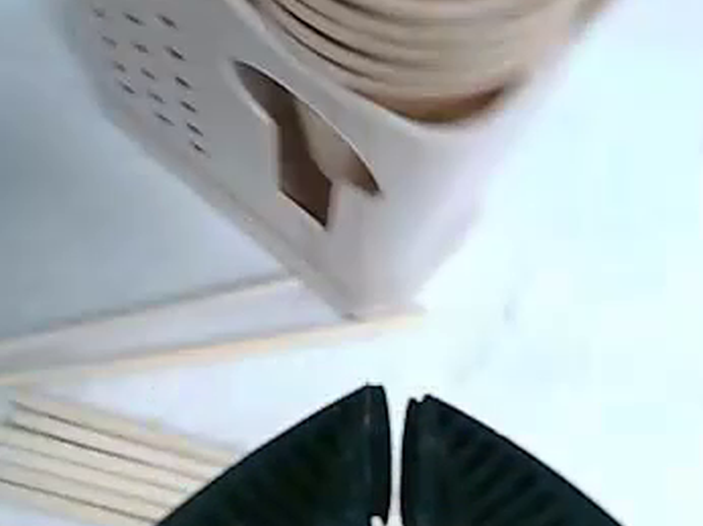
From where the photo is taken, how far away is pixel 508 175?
355 mm

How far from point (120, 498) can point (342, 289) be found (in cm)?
10.1

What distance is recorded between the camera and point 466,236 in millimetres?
341

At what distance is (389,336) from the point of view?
0.334 m

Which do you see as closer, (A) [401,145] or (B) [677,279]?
(A) [401,145]

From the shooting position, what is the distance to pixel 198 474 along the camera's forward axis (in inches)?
12.43

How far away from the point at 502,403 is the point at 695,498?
79mm

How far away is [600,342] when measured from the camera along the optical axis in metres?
0.339

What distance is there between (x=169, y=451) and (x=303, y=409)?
47 millimetres

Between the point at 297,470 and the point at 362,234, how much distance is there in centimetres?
15.3

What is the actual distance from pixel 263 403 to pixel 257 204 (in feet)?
0.231

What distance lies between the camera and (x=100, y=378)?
0.323 m

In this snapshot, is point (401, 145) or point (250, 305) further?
point (250, 305)

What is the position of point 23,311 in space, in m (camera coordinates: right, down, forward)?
(-0.112, 0.017, 0.327)

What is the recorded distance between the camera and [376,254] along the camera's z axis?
0.916 ft

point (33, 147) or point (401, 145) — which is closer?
point (401, 145)

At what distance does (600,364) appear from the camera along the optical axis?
33.7 cm

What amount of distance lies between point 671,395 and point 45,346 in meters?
0.224

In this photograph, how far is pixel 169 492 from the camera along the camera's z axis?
313 millimetres

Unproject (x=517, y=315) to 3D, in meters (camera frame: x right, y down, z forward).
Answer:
(0.062, 0.020, 0.339)

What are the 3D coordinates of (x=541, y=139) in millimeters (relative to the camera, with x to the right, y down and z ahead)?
(75, -49, 361)
